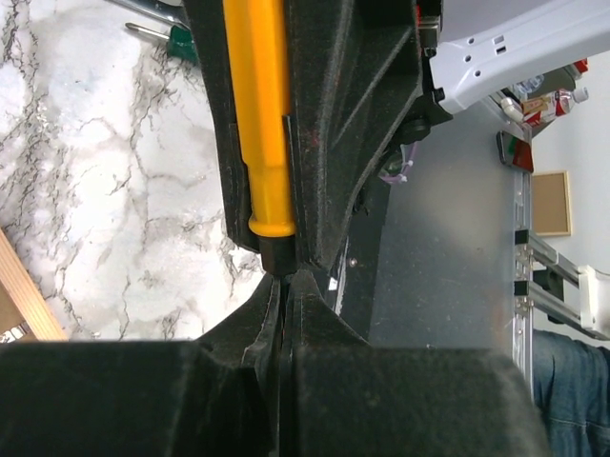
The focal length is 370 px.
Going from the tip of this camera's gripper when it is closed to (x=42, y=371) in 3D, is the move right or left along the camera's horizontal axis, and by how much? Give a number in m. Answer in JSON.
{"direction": "left", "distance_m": 0.017}

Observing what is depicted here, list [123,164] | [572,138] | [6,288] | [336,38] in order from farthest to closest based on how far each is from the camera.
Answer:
[572,138], [123,164], [6,288], [336,38]

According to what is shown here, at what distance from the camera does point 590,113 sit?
2.248 metres

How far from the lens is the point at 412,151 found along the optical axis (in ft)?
1.948

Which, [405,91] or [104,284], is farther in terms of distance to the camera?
[104,284]

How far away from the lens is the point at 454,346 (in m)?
0.586

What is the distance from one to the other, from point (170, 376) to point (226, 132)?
8.6 centimetres

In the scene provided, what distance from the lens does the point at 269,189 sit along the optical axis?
104mm

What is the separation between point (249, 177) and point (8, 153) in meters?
0.280

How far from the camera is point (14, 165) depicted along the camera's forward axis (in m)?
0.285

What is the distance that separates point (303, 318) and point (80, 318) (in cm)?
27.4

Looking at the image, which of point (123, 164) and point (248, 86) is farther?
point (123, 164)

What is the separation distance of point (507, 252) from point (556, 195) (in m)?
1.900

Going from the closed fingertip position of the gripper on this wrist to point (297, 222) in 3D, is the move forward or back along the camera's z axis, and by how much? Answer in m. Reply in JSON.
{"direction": "back", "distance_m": 0.043}

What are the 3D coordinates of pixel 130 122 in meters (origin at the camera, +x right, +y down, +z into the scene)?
(-0.164, -0.102, 0.343)

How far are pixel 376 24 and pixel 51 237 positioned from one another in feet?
0.960

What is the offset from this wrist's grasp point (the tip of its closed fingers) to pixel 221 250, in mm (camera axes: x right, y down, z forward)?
(-80, -1, 228)

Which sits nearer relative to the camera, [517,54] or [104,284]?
[104,284]

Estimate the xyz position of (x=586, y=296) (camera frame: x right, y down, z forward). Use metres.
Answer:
(0.651, 0.148, 0.861)

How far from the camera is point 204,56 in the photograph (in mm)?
101

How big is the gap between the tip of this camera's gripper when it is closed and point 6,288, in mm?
231

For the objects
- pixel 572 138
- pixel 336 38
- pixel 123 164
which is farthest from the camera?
pixel 572 138

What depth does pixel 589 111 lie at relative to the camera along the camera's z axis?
7.384 ft

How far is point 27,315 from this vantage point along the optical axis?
10.27 inches

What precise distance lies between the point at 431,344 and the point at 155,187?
437mm

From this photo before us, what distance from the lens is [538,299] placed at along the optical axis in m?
0.736

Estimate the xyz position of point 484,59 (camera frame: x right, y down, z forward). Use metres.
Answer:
(0.172, -0.169, 0.359)
